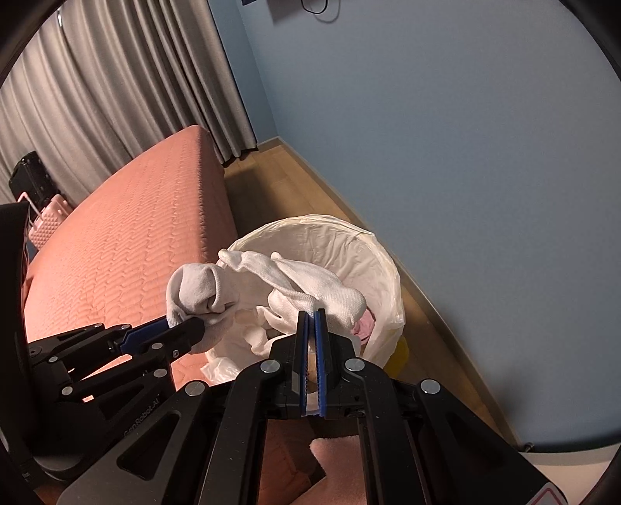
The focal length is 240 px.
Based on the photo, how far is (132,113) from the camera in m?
1.052

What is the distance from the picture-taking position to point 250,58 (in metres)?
1.131

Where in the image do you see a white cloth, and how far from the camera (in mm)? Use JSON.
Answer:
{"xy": [294, 287], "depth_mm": 151}

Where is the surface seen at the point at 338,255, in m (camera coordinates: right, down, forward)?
(0.043, -0.005, 0.372)

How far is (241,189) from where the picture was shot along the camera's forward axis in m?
1.421

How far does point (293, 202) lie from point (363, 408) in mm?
1206

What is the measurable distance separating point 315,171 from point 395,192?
2.279 ft

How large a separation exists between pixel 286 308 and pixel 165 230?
423mm

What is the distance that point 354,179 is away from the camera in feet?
2.813

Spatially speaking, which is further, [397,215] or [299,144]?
[299,144]

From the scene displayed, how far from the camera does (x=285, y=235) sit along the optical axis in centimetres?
36.2

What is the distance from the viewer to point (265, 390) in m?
0.070

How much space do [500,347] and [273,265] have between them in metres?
0.591

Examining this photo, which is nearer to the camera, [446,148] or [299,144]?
[446,148]

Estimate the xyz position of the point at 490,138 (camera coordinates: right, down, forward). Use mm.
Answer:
(284, -190, 263)

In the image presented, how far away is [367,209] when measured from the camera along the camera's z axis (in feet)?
2.861

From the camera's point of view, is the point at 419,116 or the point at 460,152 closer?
the point at 460,152

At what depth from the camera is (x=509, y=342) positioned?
15.12 inches

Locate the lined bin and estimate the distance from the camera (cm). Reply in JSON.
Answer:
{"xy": [384, 253], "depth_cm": 28.1}
